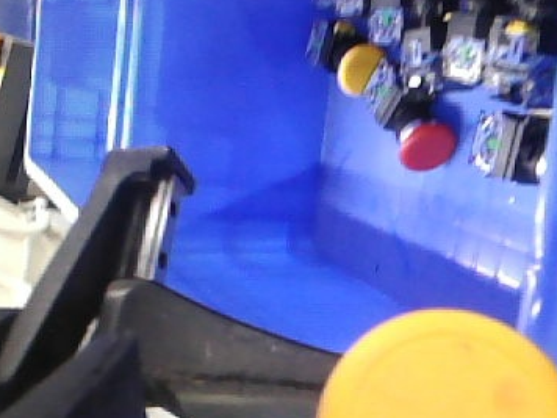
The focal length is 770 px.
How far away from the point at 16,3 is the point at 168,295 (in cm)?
85.1

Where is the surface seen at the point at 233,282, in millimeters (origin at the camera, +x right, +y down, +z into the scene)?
(-31, 52, 550)

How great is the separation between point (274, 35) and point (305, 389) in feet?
1.416

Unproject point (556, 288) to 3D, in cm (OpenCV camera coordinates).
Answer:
(7.2, 2.1, 19.7)

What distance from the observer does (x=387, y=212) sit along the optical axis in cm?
53.0

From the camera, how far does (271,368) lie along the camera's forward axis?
0.630ft

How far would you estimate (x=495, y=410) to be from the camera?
10.0 centimetres

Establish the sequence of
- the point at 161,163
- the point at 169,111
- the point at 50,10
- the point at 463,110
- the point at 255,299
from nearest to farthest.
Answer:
the point at 161,163
the point at 463,110
the point at 255,299
the point at 169,111
the point at 50,10

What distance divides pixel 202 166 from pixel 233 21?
0.112 meters

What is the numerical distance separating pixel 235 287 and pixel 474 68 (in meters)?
0.231

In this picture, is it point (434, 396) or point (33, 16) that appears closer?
point (434, 396)

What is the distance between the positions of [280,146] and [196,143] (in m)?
0.066

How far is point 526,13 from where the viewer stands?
378 mm

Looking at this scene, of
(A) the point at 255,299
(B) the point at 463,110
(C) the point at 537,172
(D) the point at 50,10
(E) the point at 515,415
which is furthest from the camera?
(D) the point at 50,10

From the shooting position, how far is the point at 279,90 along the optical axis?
59.6cm

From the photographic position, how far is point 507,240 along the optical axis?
42.4 cm

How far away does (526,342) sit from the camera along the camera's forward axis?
105 millimetres

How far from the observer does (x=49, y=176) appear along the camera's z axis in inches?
33.46

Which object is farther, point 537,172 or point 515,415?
point 537,172

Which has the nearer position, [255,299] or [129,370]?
[129,370]

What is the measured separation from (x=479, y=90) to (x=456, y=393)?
1.181 feet

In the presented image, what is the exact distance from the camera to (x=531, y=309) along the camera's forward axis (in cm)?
20.2

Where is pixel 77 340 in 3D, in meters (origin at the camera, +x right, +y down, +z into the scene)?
(-0.046, 0.030, 0.186)
